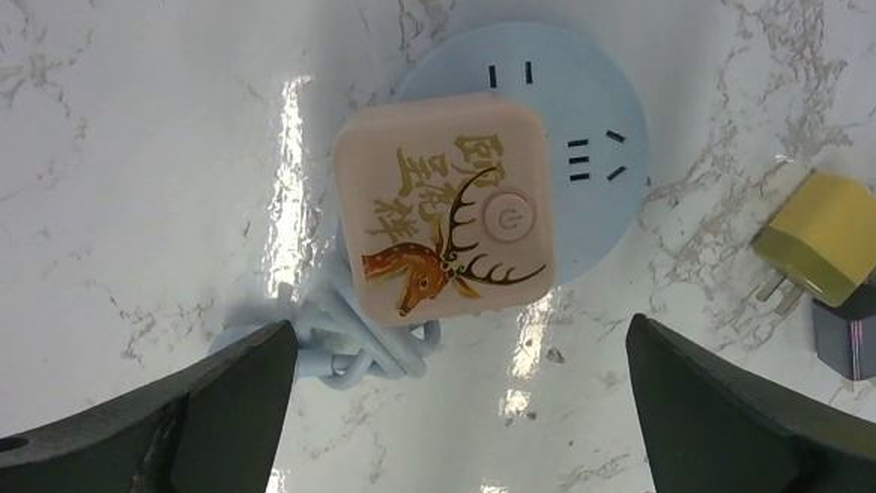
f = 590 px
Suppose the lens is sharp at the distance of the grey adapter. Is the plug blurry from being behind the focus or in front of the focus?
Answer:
In front of the focus.
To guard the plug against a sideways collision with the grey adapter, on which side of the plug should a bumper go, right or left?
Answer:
Right.
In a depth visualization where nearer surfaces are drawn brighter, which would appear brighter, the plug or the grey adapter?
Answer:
The plug.
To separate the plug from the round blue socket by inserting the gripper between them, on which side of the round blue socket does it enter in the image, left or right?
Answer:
Left.
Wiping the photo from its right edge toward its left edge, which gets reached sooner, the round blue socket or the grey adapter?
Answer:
The grey adapter.
